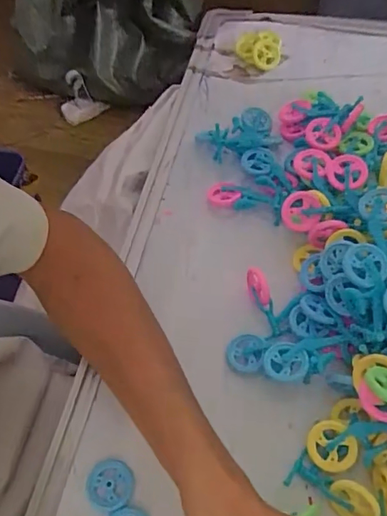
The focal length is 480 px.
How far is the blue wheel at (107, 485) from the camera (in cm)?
30.4
